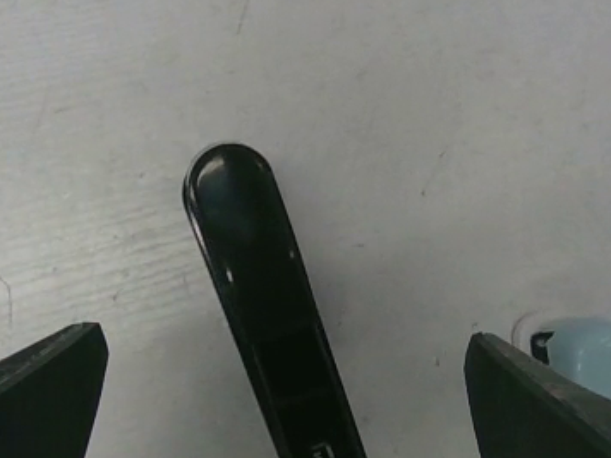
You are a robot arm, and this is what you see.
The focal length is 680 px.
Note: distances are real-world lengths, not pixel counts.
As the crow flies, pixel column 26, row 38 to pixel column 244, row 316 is 14.6 centimetres.
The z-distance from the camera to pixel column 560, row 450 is 9.2 centimetres.
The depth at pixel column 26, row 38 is 26.6 centimetres.
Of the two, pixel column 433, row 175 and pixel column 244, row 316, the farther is pixel column 433, row 175.
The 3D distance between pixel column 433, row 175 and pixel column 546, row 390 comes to 18.2 centimetres.
